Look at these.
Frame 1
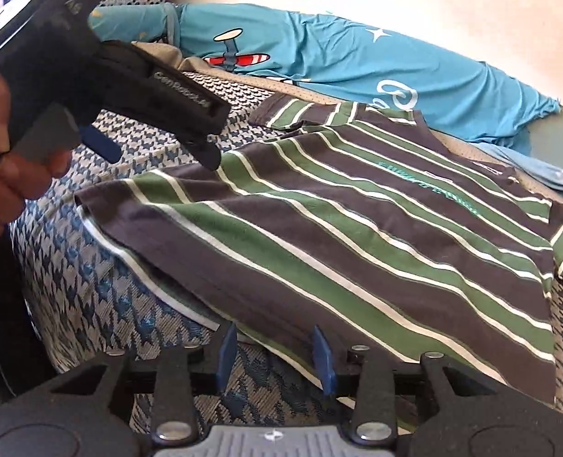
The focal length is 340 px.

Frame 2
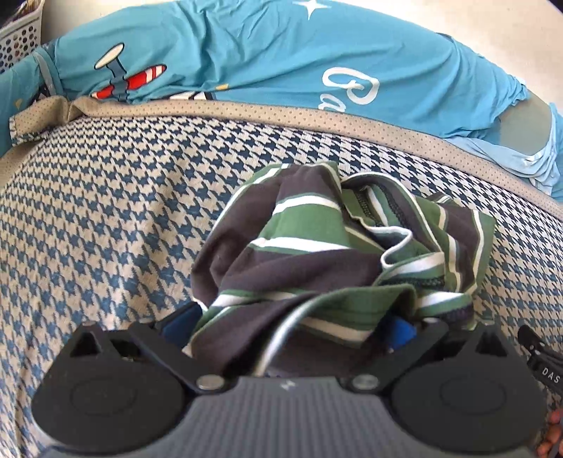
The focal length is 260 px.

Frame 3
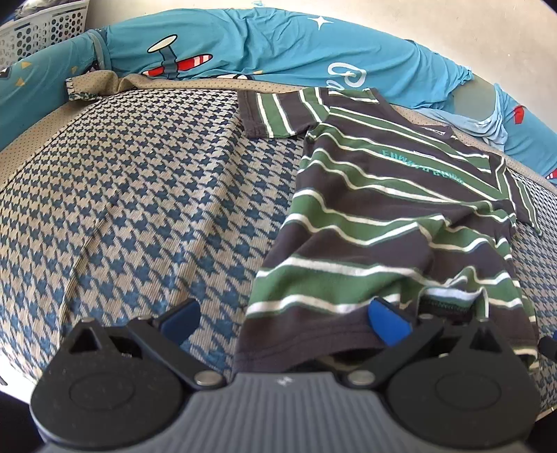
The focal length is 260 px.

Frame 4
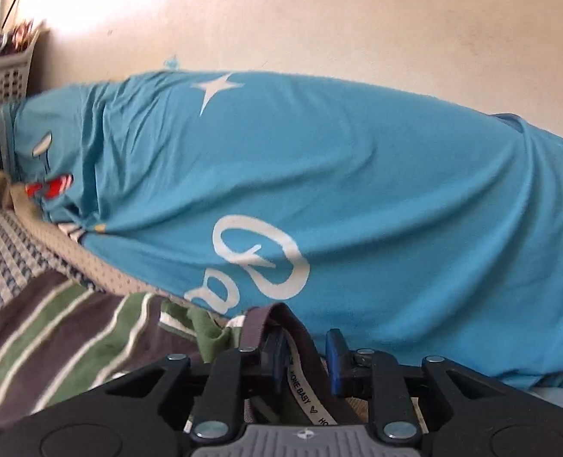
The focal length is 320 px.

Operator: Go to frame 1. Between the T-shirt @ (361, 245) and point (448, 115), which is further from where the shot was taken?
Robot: Point (448, 115)
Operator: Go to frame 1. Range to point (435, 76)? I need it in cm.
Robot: 51.6 centimeters
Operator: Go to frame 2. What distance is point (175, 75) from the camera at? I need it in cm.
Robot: 30.5 centimeters
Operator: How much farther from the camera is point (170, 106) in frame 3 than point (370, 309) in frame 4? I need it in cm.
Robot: 18.3 centimeters
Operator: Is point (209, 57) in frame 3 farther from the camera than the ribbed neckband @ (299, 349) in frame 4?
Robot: Yep
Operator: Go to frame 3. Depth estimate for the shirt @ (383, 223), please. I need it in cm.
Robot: 24.3 centimeters
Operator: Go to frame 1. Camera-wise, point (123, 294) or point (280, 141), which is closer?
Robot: Point (123, 294)
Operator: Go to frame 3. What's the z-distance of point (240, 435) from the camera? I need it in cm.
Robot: 4.1 centimeters
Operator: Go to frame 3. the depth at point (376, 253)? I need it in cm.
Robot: 20.8 centimeters
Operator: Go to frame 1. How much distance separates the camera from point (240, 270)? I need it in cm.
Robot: 22.2 centimeters
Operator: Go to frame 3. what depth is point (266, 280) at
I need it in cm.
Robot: 17.0 centimeters
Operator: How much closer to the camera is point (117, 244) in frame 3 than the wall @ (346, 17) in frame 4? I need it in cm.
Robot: 3.8 centimeters
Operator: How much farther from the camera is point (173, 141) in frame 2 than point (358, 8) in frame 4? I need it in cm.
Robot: 6.4 centimeters
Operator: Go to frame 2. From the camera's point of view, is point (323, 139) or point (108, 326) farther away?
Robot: Point (323, 139)
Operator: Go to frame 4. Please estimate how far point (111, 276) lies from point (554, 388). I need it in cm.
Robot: 33.0 centimeters
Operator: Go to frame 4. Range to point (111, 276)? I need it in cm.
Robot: 24.5 centimeters
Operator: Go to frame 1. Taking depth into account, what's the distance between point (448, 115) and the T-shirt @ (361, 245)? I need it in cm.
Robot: 40.2 centimeters
